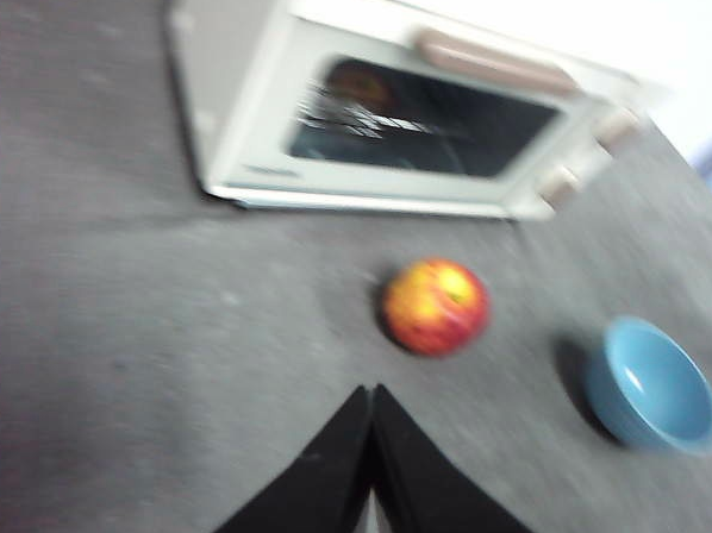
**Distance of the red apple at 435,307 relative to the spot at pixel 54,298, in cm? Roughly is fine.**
The spot at pixel 54,298 and the red apple at 435,307 are 24 centimetres apart.

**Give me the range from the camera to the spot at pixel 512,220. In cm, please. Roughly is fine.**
From where the picture was taken, the spot at pixel 512,220 is about 61 centimetres away.

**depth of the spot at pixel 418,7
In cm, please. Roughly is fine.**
From the lens, the spot at pixel 418,7 is about 32 centimetres away.

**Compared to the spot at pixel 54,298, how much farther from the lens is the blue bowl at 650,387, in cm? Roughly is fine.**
The camera's distance to the blue bowl at 650,387 is greater than its distance to the spot at pixel 54,298 by 18 centimetres.

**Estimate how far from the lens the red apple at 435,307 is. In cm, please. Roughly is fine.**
In camera coordinates, the red apple at 435,307 has a depth of 39 centimetres.

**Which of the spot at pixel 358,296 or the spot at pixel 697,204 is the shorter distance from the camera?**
Looking at the spot at pixel 358,296 and the spot at pixel 697,204, the camera sits closer to the spot at pixel 358,296.

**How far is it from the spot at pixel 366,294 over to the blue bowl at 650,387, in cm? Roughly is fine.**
As the crow flies, the spot at pixel 366,294 to the blue bowl at 650,387 is 29 centimetres.

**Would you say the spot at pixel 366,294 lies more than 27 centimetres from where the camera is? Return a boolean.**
true

